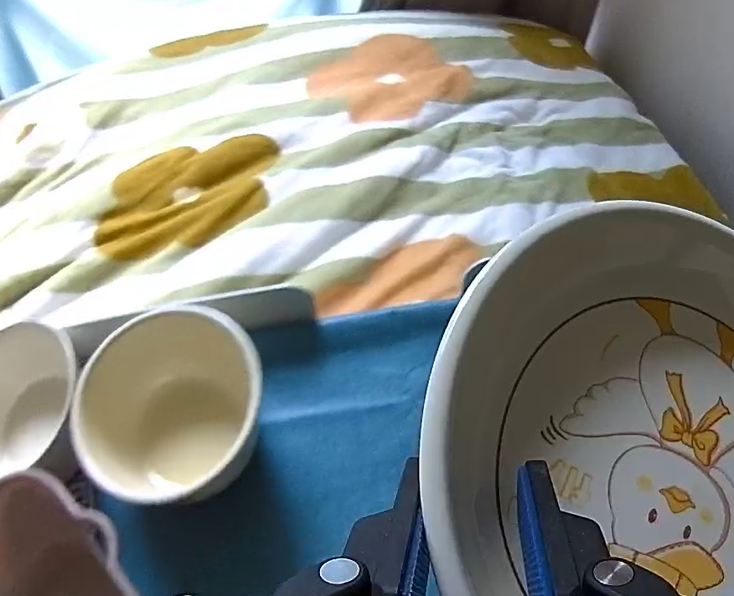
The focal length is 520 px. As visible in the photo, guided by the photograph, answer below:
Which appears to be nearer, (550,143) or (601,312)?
(601,312)

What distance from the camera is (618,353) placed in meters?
0.145

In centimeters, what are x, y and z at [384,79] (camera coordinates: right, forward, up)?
(1.6, 85.8, 38.5)

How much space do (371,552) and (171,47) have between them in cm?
111.8

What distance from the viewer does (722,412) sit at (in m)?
0.141

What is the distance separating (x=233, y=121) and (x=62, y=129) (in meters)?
0.352

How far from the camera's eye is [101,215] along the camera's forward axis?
2.219ft

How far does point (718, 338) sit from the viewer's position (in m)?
0.152

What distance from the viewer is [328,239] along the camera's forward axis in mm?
628

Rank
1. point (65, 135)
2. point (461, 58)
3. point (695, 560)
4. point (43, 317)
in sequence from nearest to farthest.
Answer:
1. point (695, 560)
2. point (43, 317)
3. point (65, 135)
4. point (461, 58)

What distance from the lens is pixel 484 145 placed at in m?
0.772

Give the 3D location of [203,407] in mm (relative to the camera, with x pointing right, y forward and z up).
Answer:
(-101, 298, -63)

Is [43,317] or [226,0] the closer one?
[43,317]

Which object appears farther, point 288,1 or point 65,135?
point 288,1

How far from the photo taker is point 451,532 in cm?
9.0

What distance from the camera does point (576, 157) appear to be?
0.745 meters

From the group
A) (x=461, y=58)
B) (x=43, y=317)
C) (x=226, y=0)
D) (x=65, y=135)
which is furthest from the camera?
(x=226, y=0)

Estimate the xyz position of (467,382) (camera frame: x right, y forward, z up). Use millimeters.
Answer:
(23, 116, -19)

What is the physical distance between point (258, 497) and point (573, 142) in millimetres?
731

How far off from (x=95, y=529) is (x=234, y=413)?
10.9 centimetres

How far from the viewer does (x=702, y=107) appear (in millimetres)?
808

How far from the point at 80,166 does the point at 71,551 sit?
0.704m

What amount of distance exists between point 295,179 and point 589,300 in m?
0.607
